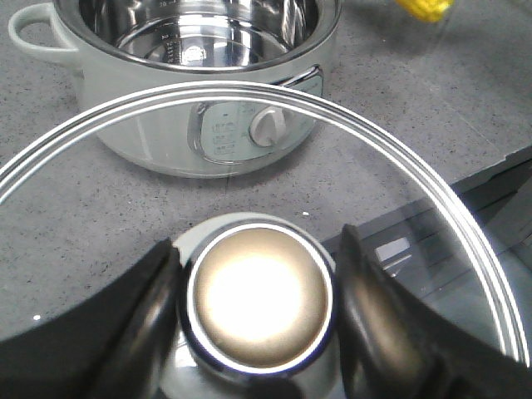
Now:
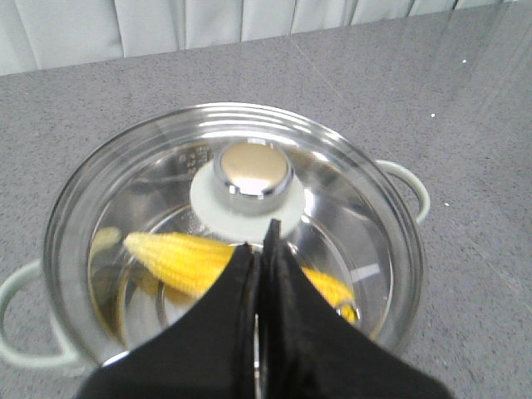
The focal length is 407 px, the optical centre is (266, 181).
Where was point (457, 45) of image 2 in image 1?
out of view
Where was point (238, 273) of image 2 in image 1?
on the gripper
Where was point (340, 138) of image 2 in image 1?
out of view
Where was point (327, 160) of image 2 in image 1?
out of view
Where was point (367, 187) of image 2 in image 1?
out of view
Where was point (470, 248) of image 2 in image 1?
[401, 67]
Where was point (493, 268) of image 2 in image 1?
[418, 78]
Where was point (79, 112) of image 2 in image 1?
out of view
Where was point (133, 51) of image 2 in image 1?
out of view
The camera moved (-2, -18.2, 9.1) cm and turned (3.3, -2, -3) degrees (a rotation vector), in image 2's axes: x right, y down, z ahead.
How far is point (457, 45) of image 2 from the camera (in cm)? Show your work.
Same point in image 1: out of view, so can't triangulate
Estimated depth: about 75.5 cm
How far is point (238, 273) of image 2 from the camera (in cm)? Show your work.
Same point in image 1: it moves with the camera, so can't triangulate
Estimated depth: about 10.2 cm
